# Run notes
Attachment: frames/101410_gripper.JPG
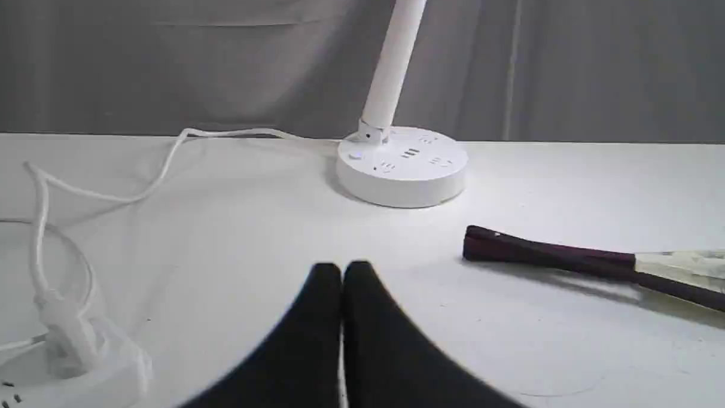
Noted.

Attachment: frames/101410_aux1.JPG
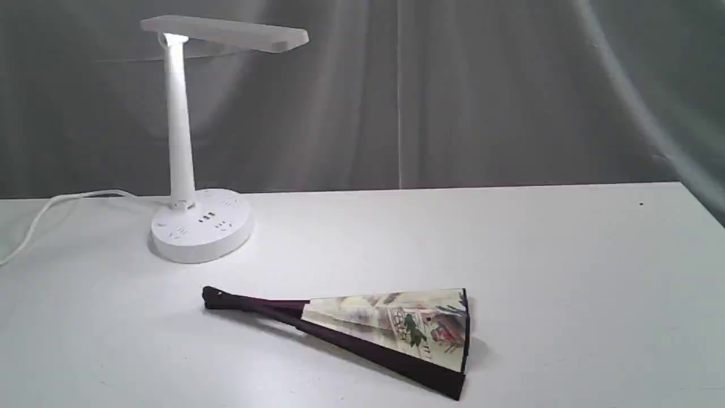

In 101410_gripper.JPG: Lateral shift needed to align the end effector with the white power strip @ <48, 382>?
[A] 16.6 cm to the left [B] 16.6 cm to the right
A
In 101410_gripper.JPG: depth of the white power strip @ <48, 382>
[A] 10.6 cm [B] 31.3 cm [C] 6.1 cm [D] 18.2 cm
B
